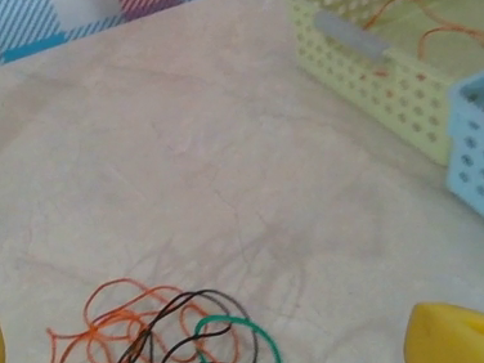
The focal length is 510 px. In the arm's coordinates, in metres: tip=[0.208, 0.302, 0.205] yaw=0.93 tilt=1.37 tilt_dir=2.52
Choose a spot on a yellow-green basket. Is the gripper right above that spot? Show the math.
Yellow-green basket: pixel (368, 89)
Going straight down, the gripper lands: below the picture
Offset right in the picture ~ 0.118 m
Offset up in the picture ~ 0.295 m
Picture right, in the arm's axes = (cos(yaw), sin(yaw)) = (cos(0.93), sin(0.93)) = (0.598, 0.802)
Picture up, in the arm's axes = (-sin(yaw), cos(yaw)) = (-0.802, 0.598)
Move = offset right * picture right + offset up * picture up = 0.118 * (0.598, 0.802) + 0.295 * (-0.802, 0.598) = (-0.166, 0.271) m
Target = tip + move = (0.208, 0.302) + (-0.166, 0.271) = (0.042, 0.573) m
Distance to move = sqrt((-0.166)**2 + 0.271**2) = 0.318 m
Lined up (within 0.02 m)? 0.318 >= 0.02, so no
